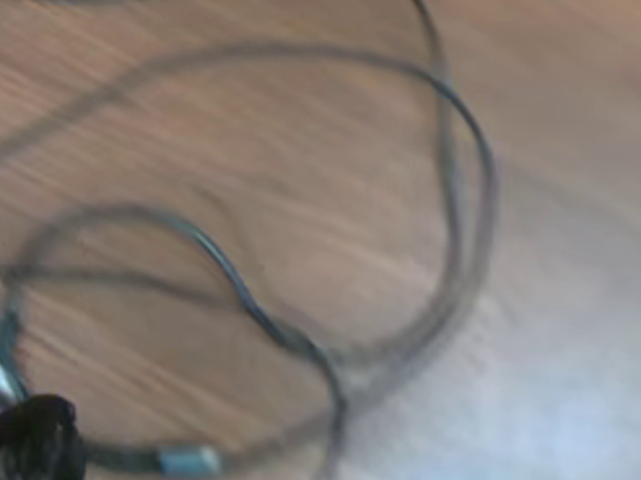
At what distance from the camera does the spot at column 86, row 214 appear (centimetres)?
About 52.7 centimetres
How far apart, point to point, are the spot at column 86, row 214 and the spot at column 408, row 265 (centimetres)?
About 19.0 centimetres
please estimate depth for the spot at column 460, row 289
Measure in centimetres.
About 51.8 centimetres
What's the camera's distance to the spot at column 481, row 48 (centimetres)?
About 55.2 centimetres
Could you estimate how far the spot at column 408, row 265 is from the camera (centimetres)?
About 52.1 centimetres
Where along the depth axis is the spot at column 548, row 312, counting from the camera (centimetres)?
About 51.5 centimetres
